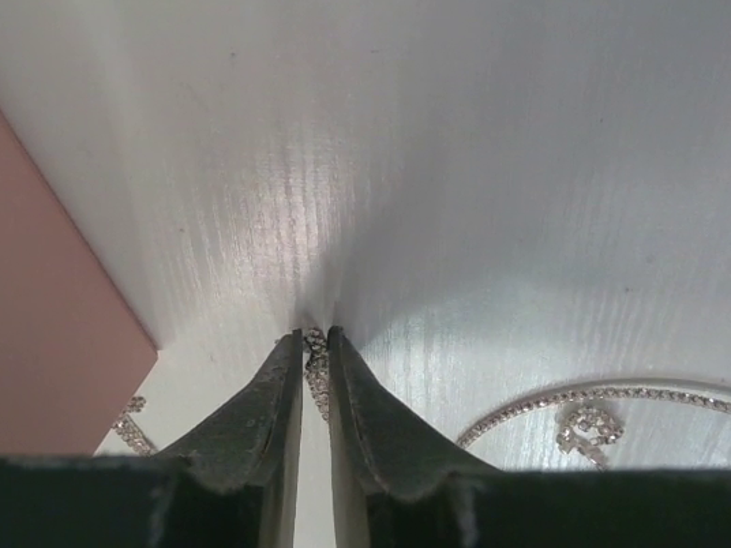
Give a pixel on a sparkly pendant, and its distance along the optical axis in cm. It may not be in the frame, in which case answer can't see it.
(x=588, y=428), 14.6 cm
